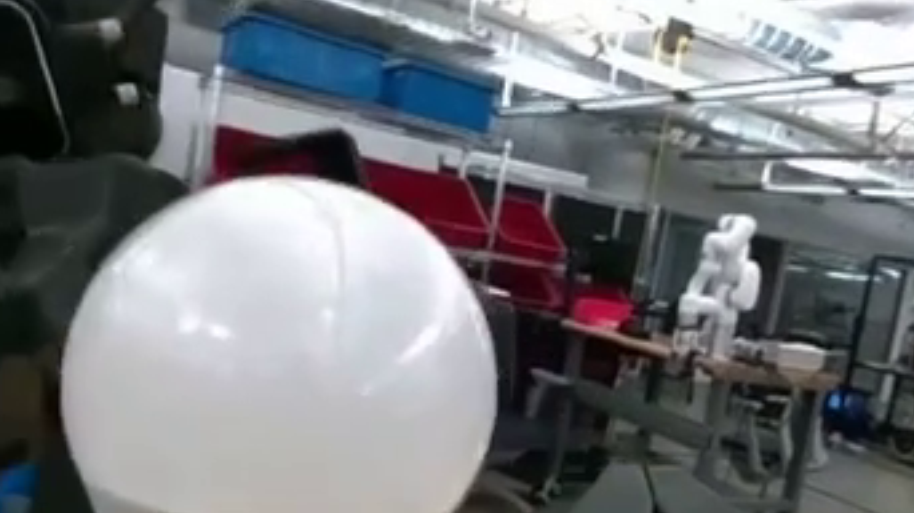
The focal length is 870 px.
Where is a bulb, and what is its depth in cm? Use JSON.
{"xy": [276, 370], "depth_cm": 10.4}
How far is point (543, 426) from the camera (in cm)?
419.7
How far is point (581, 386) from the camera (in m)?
4.08
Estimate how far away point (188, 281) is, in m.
0.11
